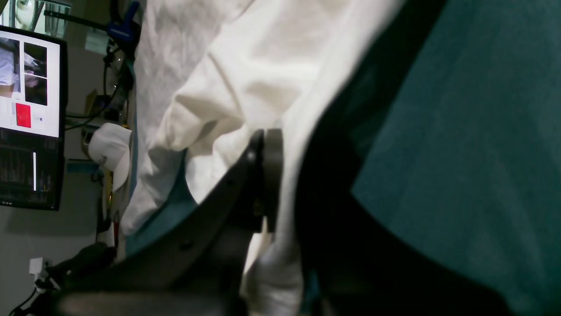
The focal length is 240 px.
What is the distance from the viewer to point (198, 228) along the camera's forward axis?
6.2 cm

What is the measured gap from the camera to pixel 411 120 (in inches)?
3.98

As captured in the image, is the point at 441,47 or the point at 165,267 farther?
the point at 441,47

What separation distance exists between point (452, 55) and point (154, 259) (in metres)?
0.118

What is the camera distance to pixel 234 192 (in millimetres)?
76

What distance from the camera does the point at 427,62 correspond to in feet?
0.317

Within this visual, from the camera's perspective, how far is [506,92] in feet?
0.263

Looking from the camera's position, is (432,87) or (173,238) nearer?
(173,238)

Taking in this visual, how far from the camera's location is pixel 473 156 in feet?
0.283

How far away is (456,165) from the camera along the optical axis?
0.090 meters

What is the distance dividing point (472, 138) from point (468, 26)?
0.041 m

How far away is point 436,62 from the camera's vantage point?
95 mm

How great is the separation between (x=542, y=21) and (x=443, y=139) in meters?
0.045

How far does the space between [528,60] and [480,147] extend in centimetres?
3.1

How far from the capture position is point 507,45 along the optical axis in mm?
80

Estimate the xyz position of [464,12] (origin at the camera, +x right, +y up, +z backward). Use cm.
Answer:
(6.8, 5.5, -8.8)

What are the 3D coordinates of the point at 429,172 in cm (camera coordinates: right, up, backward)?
(6.0, -0.6, -9.6)

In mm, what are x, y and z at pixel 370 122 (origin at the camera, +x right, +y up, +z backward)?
(41, 17, -111)

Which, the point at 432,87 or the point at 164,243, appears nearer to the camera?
the point at 164,243
